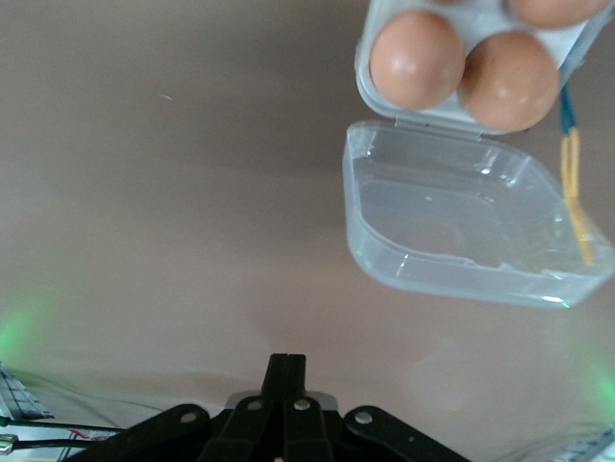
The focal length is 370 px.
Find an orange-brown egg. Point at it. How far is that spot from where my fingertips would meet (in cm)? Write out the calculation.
Where the fingertips would meet: pixel (287, 376), depth ≈ 16.4 cm
Orange-brown egg: pixel (417, 58), depth ≈ 16.9 cm
Forward = object depth - fingertip depth = 16.9 - 16.4 = 0.5 cm
Right of the fingertips ≈ 5.9 cm
Down from the fingertips ≈ -14.3 cm
Distance = √(forward² + right² + down²) = √(0.5² + 5.9² + (-14.3)²) = 15.5 cm
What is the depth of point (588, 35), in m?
0.171
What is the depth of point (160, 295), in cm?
36.3
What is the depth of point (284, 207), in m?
0.284
